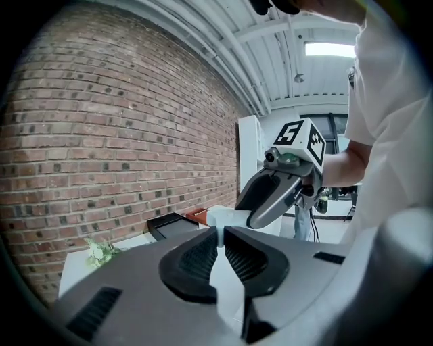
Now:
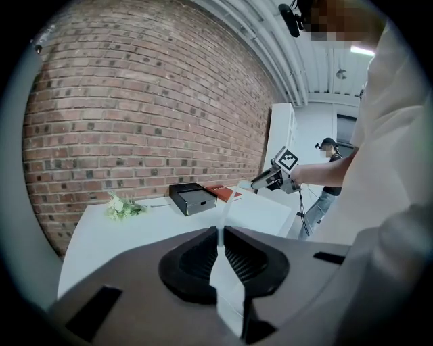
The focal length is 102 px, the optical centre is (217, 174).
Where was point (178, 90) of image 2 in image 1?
[143, 120]
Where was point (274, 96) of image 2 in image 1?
[239, 111]
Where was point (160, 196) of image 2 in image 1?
[139, 233]
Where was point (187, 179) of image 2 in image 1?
[165, 210]
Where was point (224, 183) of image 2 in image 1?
[205, 205]
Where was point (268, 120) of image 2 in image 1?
[236, 135]
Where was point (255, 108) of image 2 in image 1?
[222, 125]
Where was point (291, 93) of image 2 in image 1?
[254, 105]
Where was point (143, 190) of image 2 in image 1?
[120, 231]
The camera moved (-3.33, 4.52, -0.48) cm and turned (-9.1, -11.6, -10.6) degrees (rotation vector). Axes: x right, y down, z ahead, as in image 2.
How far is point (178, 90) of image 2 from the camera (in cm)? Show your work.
Same point in image 1: (143, 120)
Lens distortion: too large to triangulate
Estimated depth ~ 50.3 cm
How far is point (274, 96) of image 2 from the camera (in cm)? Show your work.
Same point in image 1: (239, 111)
Lens distortion: too large to triangulate
Estimated depth ~ 134.3 cm
